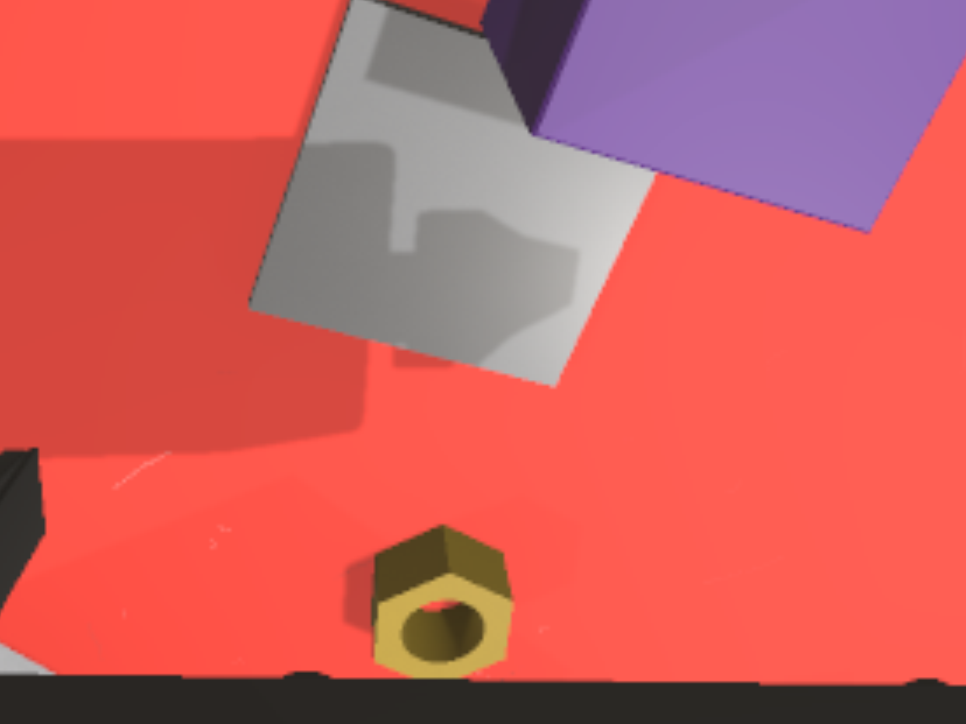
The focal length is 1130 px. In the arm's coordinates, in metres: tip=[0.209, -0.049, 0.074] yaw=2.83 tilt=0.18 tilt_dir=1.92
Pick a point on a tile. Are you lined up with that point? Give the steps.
Tile: at (442, 204)
Going straight down, the gripper lands at: (454, 199)
Offset right in the picture ≈ -0.003 m
Offset up in the picture ≈ -0.001 m
Picture right, in the arm's axes = (cos(yaw), sin(yaw)) = (cos(2.83), sin(2.83)) = (-0.952, 0.307)
Picture up, in the arm's axes = (-sin(yaw), cos(yaw)) = (-0.307, -0.952)
Move = offset right × picture right + offset up × picture up = -0.003 × (-0.952, 0.307) + (-0.001) × (-0.307, -0.952) = (0.003, 0.000) m
Goal = tip + move = (0.209, -0.049) + (0.003, 0.000) = (0.212, -0.049) m
Length of the move = √(0.003² + 0.000²) = 0.003 m
Lined up (within 0.02 m)? 0.003 < 0.02, so yes
